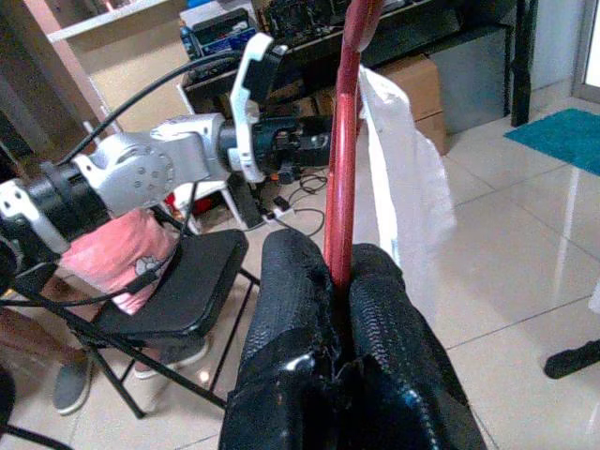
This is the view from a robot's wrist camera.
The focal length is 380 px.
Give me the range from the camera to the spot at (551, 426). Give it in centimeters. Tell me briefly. I'd estimate 80.7 cm.
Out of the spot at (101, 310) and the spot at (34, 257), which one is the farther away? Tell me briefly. Farther: the spot at (101, 310)
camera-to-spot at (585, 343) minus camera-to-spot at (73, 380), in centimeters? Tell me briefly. Just about -38.8 cm.
